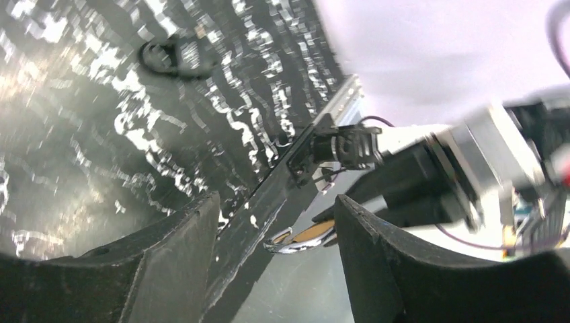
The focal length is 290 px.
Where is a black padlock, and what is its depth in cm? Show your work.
Pixel: (181, 57)
Opposite edges: (179, 36), (179, 76)
Span in pixels = 76 - 36 = 40 px
True span: about 5.1 cm
Distance from the camera = focal length * true span / span in pixels = 290 * 5.1 / 40 = 37.0 cm
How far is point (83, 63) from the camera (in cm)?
31.1
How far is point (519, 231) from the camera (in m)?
0.624
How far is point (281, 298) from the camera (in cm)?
54.5
